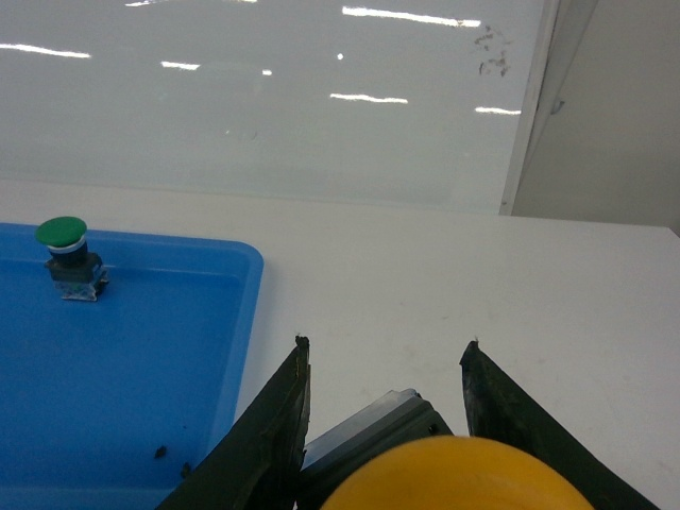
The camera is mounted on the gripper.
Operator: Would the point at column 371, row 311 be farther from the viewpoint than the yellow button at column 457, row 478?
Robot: Yep.
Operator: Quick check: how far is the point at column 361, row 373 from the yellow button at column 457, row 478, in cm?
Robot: Approximately 32.7 cm.
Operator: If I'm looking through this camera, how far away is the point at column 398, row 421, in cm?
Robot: Approximately 9.2 cm.
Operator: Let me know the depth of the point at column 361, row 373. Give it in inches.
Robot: Approximately 15.0 in.
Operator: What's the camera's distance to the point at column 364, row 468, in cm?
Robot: Approximately 6.4 cm.
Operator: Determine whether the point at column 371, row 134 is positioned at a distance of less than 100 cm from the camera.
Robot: Yep.
